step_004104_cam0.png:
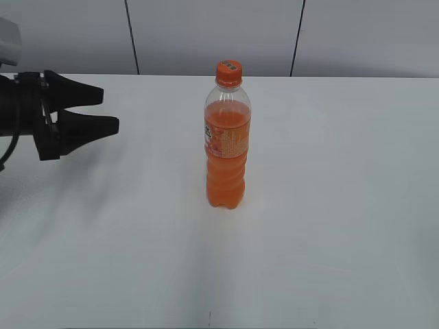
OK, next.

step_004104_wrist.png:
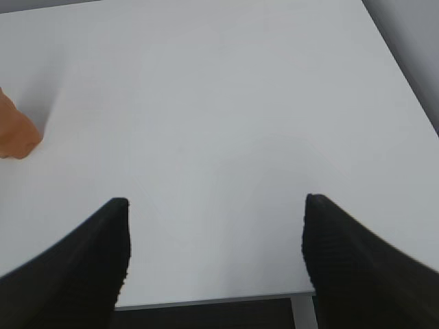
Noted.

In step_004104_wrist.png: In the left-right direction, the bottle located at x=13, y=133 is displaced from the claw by 256 millimeters to the left.
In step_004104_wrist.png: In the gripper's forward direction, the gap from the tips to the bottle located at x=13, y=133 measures 315 millimeters.
